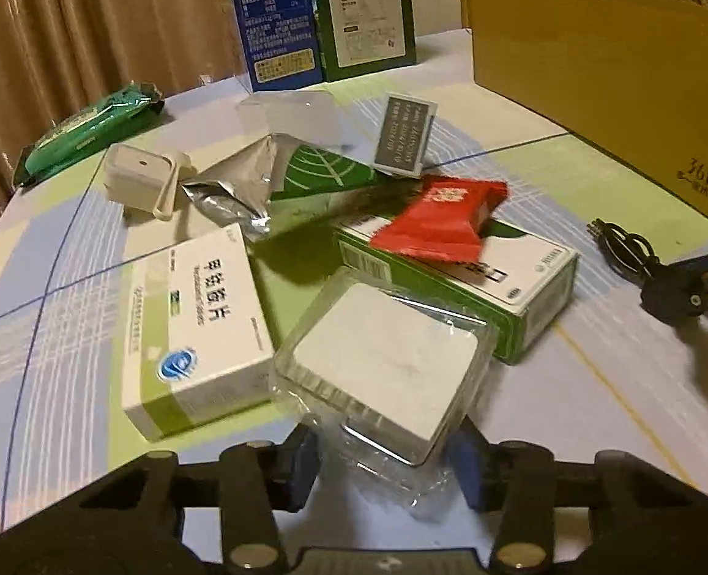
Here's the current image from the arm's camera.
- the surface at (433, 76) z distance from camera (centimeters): 51.3
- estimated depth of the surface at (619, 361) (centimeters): 17.7
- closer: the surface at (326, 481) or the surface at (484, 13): surface at (326, 481)
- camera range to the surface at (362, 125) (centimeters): 41.5
